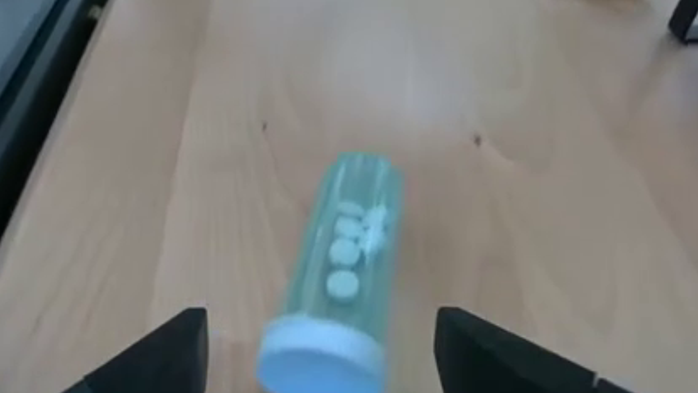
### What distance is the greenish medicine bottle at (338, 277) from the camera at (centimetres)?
12.1 centimetres from the camera.

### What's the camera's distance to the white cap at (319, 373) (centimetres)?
Roughly 10.9 centimetres.

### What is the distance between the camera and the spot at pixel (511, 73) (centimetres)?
21.2 centimetres or so.

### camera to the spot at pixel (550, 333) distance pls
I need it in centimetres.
Around 13.7 centimetres.

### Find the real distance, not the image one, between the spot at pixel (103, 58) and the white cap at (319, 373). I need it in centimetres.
I'd say 16.8 centimetres.

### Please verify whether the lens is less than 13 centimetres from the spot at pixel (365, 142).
no

